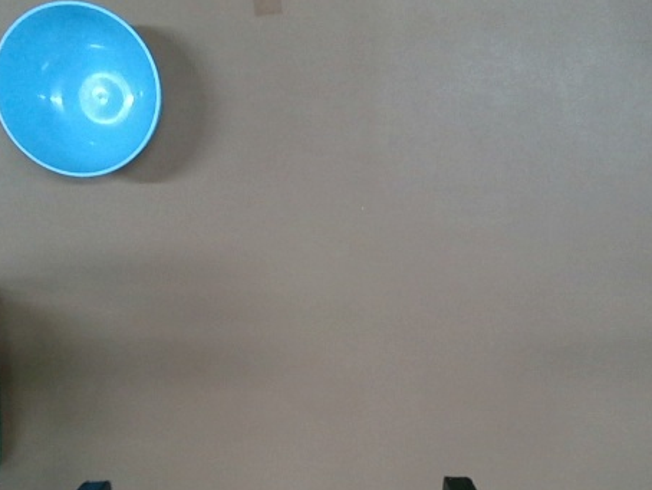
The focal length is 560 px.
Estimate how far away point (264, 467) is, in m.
0.567
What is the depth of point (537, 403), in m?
0.552
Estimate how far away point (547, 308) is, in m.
0.531
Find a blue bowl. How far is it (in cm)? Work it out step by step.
Location: (76, 86)
Opposite edges: (18, 146), (134, 30)
Size in the image = √((134 - 18)² + (146 - 30)²) = 164 px
Actual size ≈ 13.2 cm
Distance = focal length × actual size / size in the image = 560 × 13.2 / 164 = 45.1 cm
